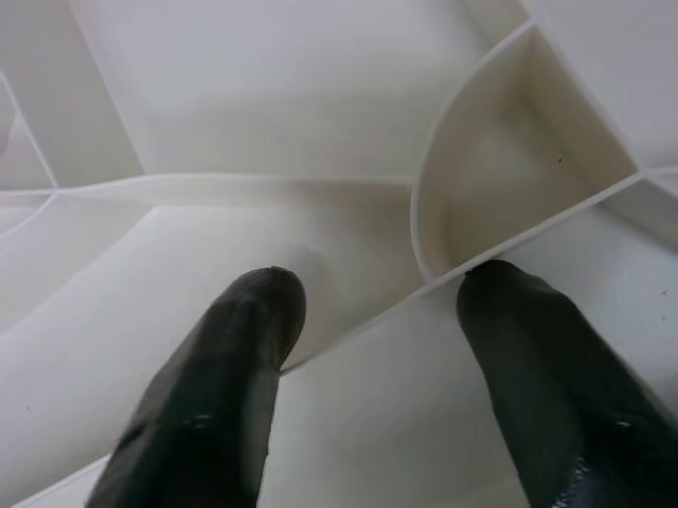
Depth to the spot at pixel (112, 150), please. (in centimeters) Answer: 13.2 cm
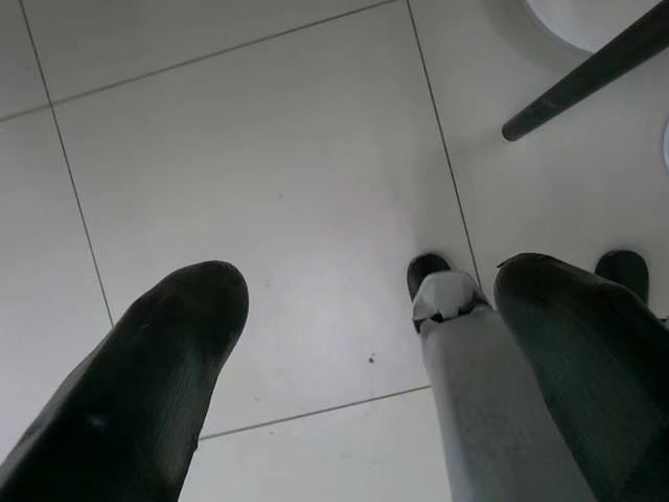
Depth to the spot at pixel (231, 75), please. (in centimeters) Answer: 65.6 cm
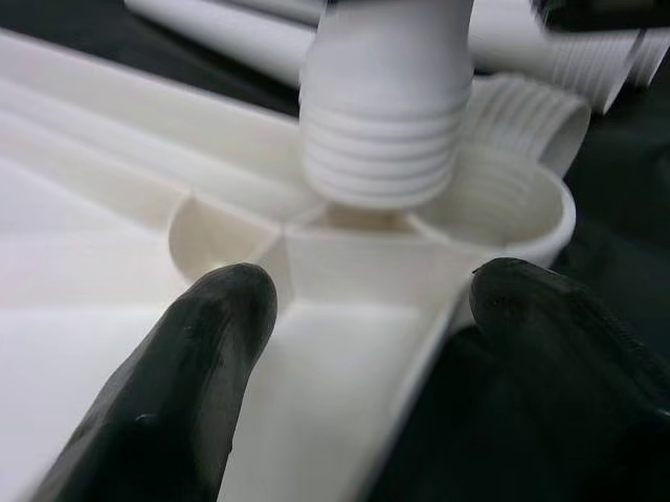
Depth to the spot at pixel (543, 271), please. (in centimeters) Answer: 8.0 cm
